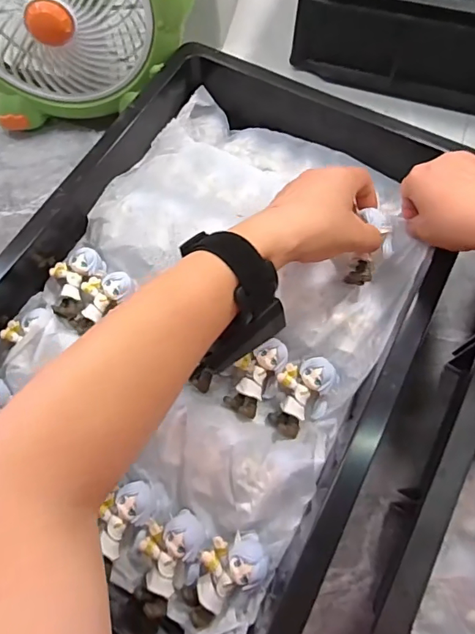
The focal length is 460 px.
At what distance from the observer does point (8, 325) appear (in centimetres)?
37.3

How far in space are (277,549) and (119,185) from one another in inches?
12.54

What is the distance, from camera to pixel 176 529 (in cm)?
32.9

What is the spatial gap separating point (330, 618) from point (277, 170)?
0.374m

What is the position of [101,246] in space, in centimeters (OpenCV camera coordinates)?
(-12.1, -6.4, 40.3)

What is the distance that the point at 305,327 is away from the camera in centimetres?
38.3

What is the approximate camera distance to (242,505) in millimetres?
343

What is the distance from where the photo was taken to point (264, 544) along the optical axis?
0.346 m

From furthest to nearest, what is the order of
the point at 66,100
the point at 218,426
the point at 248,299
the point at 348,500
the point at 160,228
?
the point at 66,100
the point at 160,228
the point at 218,426
the point at 348,500
the point at 248,299

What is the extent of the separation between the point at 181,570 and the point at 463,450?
20.7cm

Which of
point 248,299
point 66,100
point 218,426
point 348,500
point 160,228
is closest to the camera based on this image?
point 248,299

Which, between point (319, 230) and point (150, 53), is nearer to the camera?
point (319, 230)

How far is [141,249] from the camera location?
0.396 meters

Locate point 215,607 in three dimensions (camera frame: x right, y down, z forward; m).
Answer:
(-0.016, 0.186, 0.323)

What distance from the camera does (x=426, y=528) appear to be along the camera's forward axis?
0.302 metres

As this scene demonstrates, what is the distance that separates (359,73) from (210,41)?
178mm

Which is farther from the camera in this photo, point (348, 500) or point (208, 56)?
point (208, 56)

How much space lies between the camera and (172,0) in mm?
381

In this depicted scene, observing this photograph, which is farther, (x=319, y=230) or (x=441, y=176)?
(x=441, y=176)

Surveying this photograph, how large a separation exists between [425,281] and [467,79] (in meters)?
0.282

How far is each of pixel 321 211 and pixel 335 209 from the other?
14 mm

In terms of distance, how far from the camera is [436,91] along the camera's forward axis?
0.519m

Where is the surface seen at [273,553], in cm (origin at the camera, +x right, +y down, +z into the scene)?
(2.3, 15.8, 33.6)
